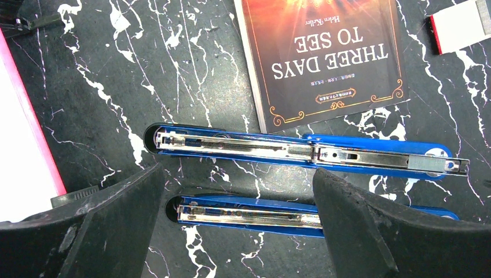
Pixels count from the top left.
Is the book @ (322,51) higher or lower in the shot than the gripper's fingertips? higher
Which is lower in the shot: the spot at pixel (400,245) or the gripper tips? the spot at pixel (400,245)
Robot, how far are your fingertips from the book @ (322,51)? 14.1 cm
